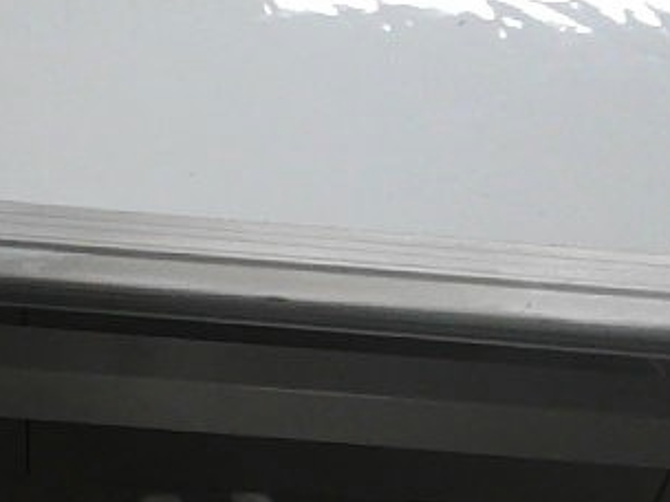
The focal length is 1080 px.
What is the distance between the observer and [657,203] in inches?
10.10

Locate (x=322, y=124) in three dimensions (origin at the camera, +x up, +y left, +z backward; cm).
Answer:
(2.9, 0.3, -24.9)

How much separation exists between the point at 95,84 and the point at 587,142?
113mm

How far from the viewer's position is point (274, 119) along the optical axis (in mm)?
248

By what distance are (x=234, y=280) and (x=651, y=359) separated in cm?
9.4

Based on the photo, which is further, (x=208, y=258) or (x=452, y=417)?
(x=452, y=417)

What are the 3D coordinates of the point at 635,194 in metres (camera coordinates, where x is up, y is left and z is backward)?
(0.013, -0.067, -0.256)

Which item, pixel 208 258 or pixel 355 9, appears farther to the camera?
pixel 355 9

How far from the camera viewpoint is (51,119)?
241 mm

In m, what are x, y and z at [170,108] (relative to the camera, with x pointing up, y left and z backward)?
(0.032, 0.037, -0.245)

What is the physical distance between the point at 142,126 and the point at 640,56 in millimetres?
116

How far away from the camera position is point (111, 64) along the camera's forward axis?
0.245 m

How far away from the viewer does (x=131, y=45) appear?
0.246m

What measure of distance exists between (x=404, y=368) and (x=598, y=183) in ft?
0.198

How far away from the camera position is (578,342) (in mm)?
246

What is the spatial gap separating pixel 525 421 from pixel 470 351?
0.107 feet

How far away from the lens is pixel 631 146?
258 millimetres

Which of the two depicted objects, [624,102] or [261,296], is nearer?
[261,296]

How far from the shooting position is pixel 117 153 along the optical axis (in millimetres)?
242

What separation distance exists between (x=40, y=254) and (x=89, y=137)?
0.099 feet

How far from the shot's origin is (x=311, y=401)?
26.0cm
